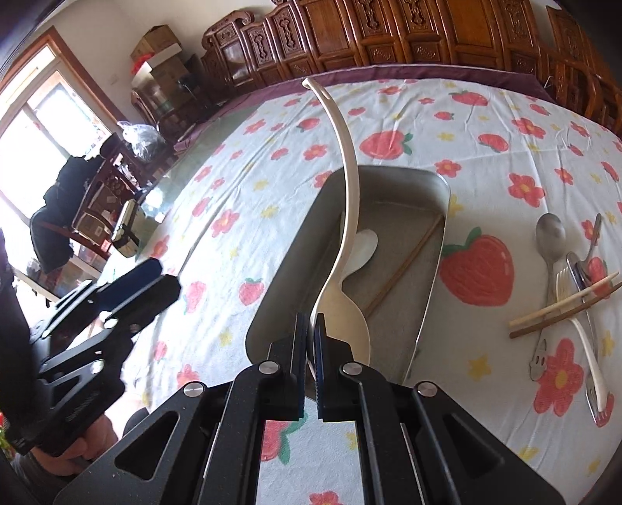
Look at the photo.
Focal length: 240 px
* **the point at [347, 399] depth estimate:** 6.8 centimetres.
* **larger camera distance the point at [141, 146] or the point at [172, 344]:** The point at [141, 146].
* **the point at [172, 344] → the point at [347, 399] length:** 29.6 centimetres.
